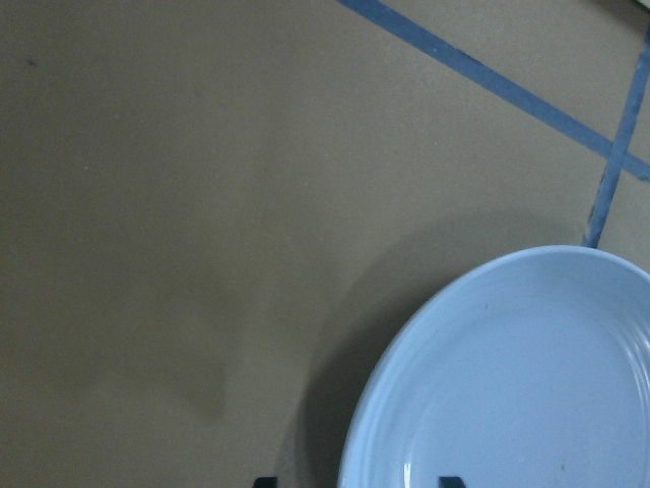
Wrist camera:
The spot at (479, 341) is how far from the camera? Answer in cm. 21.1 cm or so.
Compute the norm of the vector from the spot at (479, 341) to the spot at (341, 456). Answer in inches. Looks like 3.1 in.
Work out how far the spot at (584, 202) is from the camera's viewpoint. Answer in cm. That's 23.5 cm.
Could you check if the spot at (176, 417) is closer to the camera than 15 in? Yep
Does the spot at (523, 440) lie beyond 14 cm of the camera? Yep
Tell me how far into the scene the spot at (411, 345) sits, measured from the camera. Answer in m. It's 0.184 m away.
